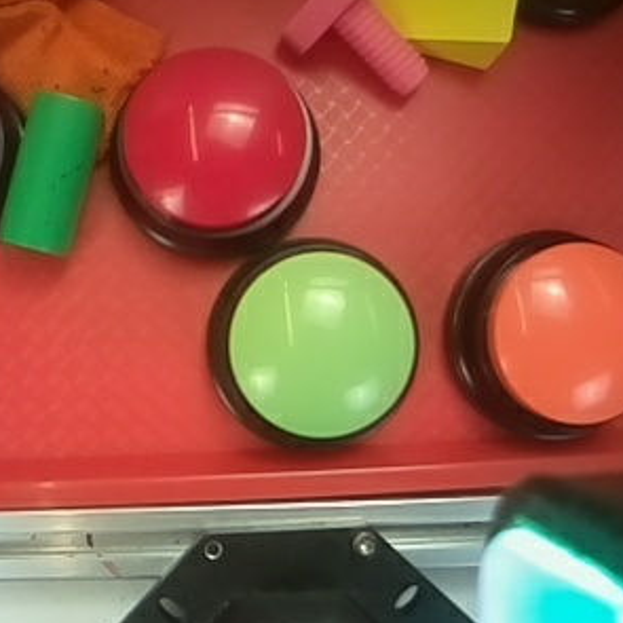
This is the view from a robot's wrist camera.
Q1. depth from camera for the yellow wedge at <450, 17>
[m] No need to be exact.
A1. 0.28 meters

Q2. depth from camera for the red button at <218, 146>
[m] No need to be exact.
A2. 0.26 meters

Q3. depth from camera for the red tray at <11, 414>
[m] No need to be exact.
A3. 0.29 meters

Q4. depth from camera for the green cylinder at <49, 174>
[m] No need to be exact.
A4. 0.26 meters

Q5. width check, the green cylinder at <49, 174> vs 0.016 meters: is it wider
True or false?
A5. true

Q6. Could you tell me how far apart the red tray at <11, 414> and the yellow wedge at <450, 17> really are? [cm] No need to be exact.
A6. 25 centimeters

